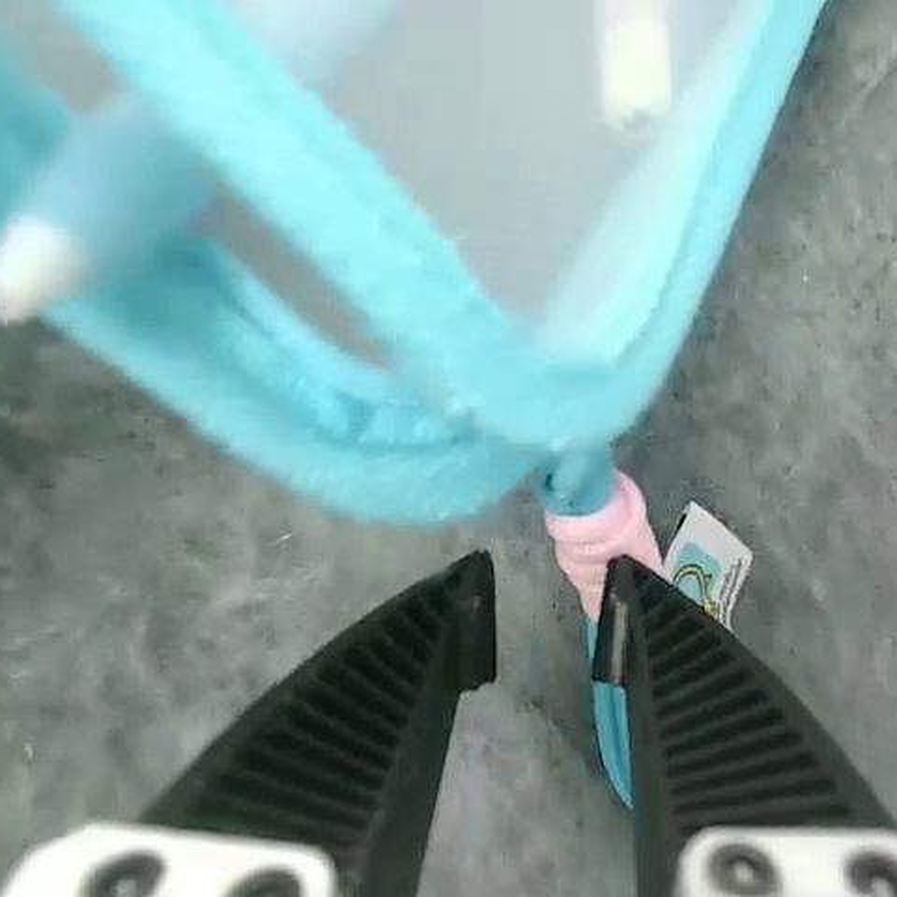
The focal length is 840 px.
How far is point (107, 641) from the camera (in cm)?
15.7
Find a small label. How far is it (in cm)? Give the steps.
Position in the image: (709, 561)
Edges: (675, 536), (740, 589)
Size in pixels = sqrt((740 - 675)**2 + (589 - 536)**2) = 84 px
Physical size ~ 1.9 cm
Depth = focal length * physical size / size in pixels = 840 * 1.9 / 84 = 19.0 cm
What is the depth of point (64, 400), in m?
0.158
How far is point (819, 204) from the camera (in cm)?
19.7
